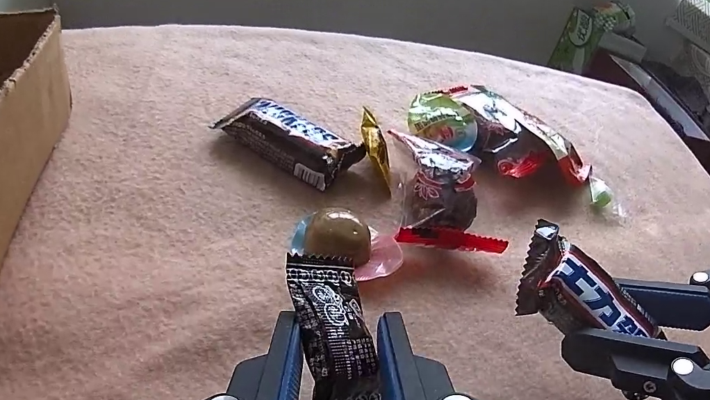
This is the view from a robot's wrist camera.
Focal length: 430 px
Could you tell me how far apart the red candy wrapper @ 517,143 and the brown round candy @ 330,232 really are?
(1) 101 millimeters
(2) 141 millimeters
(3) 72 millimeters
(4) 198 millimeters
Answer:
(2)
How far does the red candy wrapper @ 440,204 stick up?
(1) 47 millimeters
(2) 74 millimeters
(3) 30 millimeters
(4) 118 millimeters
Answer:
(3)
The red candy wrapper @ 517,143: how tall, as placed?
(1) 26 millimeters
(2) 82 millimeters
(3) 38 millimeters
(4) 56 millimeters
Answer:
(1)
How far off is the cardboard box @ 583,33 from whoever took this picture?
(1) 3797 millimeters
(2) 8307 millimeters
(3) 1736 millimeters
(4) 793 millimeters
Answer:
(4)
